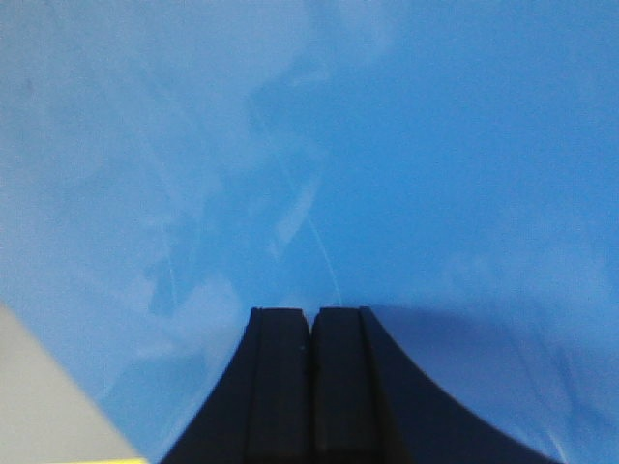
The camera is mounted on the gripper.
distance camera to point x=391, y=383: 3.1 inches
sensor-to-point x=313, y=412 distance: 3.1 inches
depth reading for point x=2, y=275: 7.7 inches
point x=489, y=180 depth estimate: 4.4 inches
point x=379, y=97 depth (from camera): 4.3 inches
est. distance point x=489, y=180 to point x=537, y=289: 1.2 inches
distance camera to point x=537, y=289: 4.7 inches
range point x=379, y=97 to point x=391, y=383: 2.4 inches
